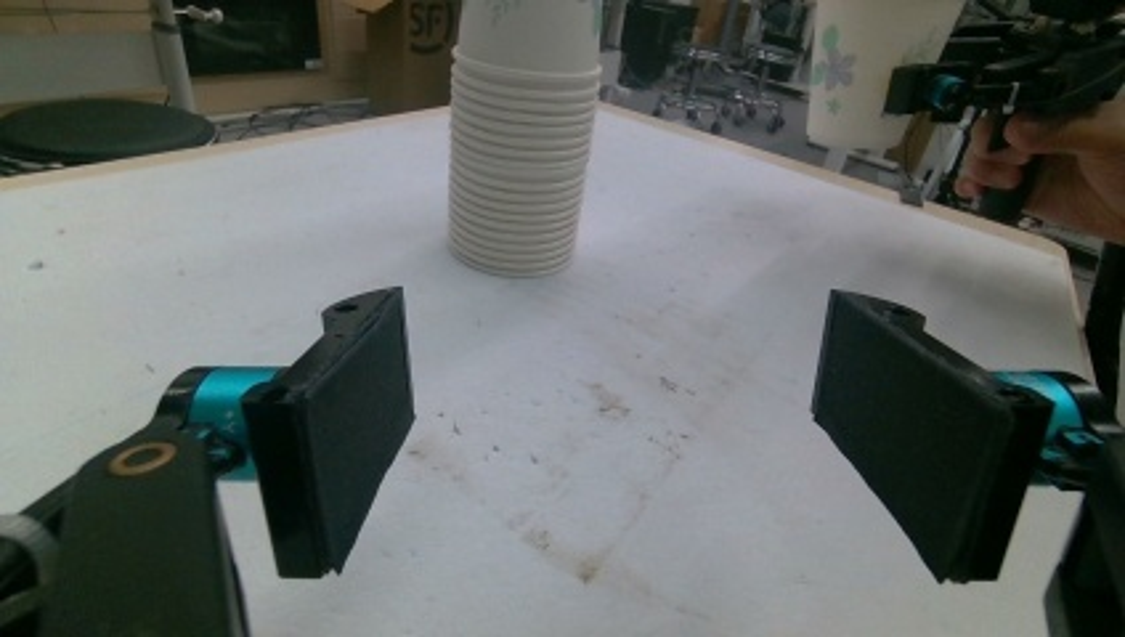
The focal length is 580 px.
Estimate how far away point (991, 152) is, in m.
0.339
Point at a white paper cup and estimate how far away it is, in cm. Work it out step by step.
Location: (521, 33)
Edges: (457, 37), (598, 37)
Size in the image = 598 - 457 = 141 px
True size ~ 6.3 cm
Distance = focal length * true size / size in the image = 580 * 6.3 / 141 = 25.9 cm
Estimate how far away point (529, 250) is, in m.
0.296
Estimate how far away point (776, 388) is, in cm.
25.3
